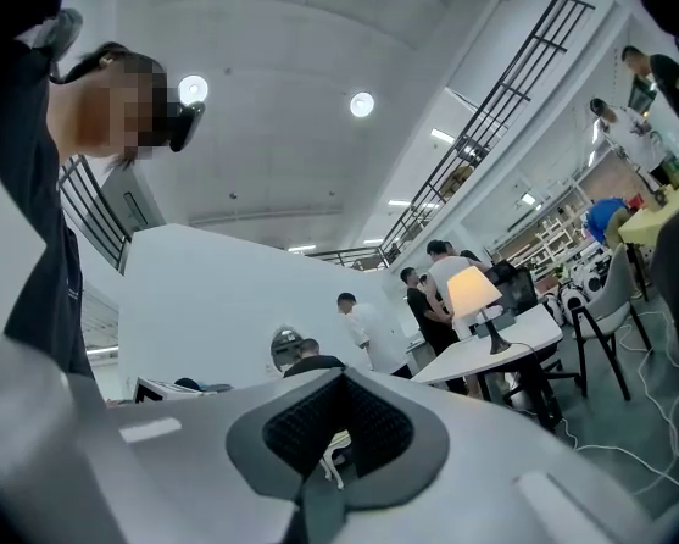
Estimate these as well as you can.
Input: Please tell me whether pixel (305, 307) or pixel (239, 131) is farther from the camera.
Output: Pixel (239, 131)
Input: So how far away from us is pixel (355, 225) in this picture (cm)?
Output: About 711 cm
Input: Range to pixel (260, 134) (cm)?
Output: About 378 cm
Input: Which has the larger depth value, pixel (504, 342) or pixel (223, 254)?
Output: Pixel (223, 254)
